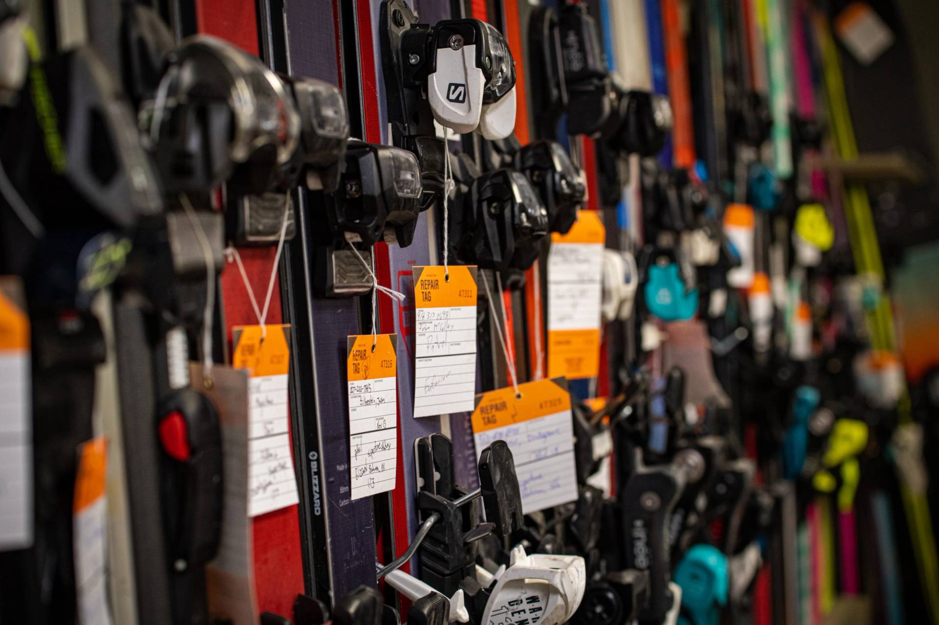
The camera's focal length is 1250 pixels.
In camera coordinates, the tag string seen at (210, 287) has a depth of 741 mm.
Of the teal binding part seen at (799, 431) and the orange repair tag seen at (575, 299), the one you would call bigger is the orange repair tag.
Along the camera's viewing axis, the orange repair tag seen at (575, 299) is 1102 mm out.
